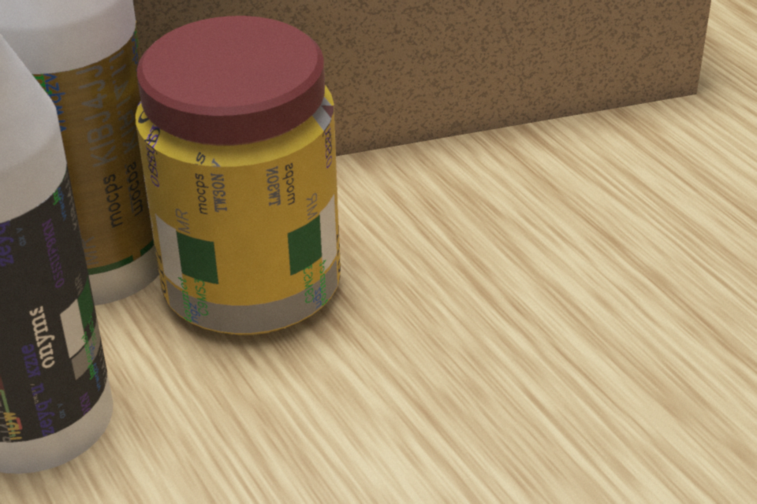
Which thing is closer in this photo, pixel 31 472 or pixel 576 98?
pixel 31 472

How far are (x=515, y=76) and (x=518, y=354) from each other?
0.149 meters

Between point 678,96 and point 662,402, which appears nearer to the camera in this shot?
point 662,402

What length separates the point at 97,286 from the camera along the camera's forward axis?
1.659 ft

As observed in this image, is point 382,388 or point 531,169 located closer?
point 382,388

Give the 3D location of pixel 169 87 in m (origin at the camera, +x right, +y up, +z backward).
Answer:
(-0.068, 0.053, -0.442)

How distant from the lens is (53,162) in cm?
39.3

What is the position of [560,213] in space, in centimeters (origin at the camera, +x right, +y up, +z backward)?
(7.4, 1.6, -55.1)

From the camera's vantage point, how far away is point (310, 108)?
450mm

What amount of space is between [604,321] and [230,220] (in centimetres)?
14.4

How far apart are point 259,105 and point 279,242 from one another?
54 mm

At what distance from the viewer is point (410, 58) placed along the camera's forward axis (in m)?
0.564

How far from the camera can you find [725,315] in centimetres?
50.2

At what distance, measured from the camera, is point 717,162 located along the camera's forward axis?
1.892 ft

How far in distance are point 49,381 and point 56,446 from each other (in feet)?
0.093

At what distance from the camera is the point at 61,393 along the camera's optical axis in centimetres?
43.3

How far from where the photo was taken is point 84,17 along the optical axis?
0.441 metres

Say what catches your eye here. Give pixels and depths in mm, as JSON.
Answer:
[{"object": "jar", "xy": [240, 173], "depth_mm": 444}]
